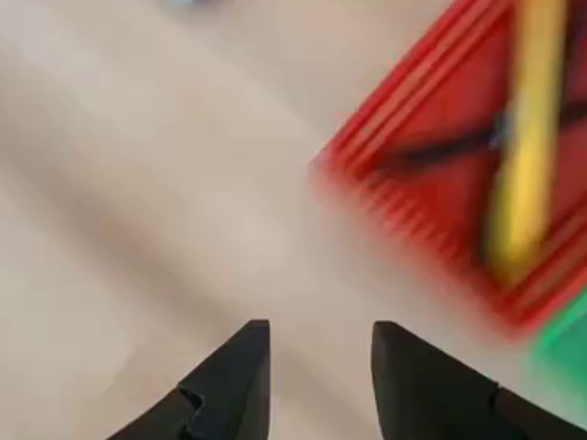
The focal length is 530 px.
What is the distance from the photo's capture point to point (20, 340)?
325 millimetres

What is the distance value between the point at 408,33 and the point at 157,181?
6.25 inches

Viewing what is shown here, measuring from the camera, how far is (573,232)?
245 millimetres

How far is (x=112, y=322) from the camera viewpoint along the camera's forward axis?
31.2 cm

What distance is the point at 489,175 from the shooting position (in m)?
0.264

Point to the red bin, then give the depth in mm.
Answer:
(573, 135), 257 mm

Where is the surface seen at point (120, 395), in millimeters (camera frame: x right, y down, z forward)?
(-106, 108, 311)

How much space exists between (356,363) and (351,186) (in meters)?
0.100

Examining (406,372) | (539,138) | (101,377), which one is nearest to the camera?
(406,372)

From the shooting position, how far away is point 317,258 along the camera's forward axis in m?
0.286

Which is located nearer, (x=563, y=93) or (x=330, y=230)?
(x=563, y=93)

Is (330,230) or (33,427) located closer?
(330,230)

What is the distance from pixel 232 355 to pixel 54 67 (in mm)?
292

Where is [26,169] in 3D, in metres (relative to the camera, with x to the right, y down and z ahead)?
(-0.166, -0.031, 0.322)

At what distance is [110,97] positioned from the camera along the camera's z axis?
1.016 feet

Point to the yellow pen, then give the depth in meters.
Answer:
(524,118), 0.239 meters

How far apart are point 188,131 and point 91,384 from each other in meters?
0.166

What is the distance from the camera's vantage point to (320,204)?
28.6 centimetres

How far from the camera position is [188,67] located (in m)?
0.300
